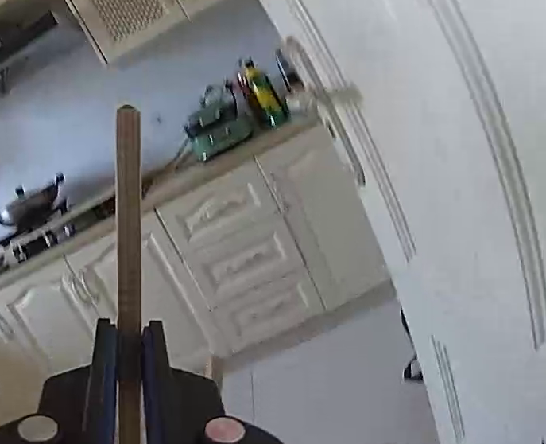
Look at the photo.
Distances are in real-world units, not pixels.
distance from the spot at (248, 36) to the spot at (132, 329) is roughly 217cm
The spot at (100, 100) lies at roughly 213cm from the camera.
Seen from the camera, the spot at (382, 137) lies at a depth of 63cm.
